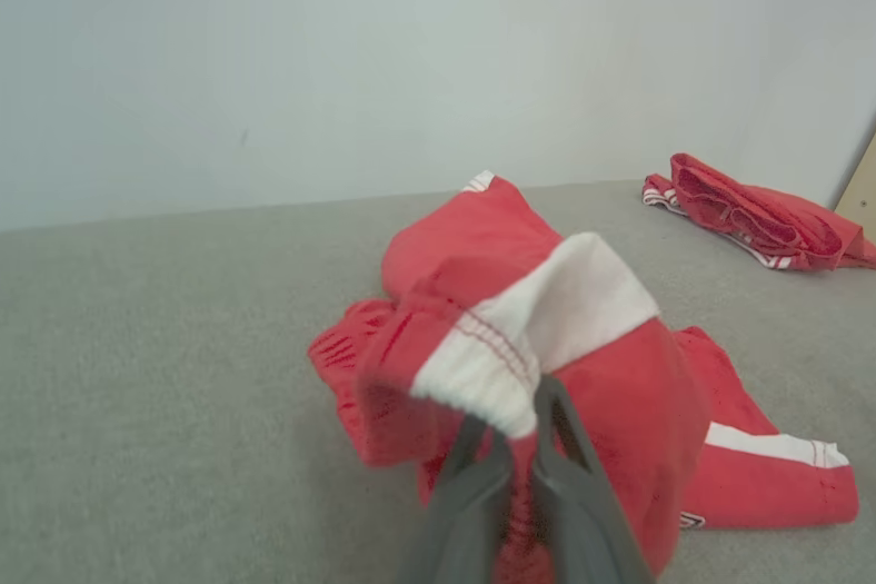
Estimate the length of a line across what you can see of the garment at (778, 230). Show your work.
Actual size ≈ 21.3 cm
Edges: (650, 176), (868, 268)
Size in the image = √((868 - 650)² + (268 - 176)²) = 237 px
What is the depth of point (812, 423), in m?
0.273
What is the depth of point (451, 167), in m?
0.632
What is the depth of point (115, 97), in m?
0.425
